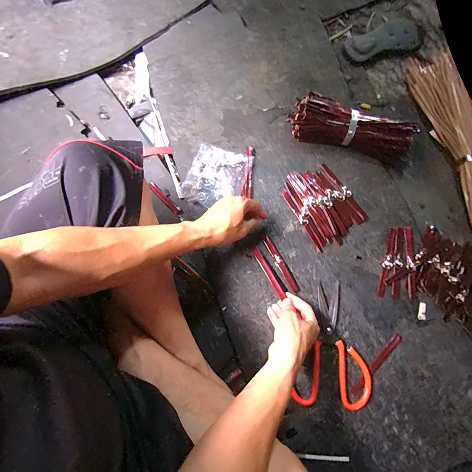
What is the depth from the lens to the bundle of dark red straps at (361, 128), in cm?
60.0
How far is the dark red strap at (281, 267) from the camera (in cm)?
56.0
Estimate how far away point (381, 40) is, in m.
0.70
